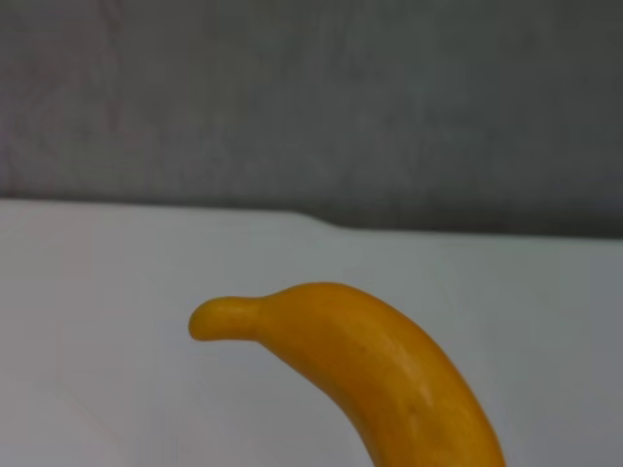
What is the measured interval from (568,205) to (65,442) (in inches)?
18.54

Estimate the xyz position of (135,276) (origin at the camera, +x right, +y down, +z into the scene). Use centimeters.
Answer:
(-12.6, 3.0, 44.3)

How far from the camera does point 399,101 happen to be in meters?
0.48

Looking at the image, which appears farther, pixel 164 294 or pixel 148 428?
pixel 164 294

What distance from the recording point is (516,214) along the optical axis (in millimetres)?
569

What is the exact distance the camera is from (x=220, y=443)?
1.122 feet

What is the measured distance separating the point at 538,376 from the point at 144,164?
1.130 ft

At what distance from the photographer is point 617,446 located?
370 millimetres

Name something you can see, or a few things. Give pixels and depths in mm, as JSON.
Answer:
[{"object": "grey wall", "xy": [311, 97], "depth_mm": 471}]

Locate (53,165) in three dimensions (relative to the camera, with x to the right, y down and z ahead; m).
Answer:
(-0.207, -0.058, 0.491)

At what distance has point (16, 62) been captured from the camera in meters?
0.43

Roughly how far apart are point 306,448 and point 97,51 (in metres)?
0.31

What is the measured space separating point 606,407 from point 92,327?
0.34 meters

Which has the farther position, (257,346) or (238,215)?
(238,215)

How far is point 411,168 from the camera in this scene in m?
0.53

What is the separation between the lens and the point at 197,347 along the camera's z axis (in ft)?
1.30

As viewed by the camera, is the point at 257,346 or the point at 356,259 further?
the point at 356,259

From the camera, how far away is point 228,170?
510 millimetres
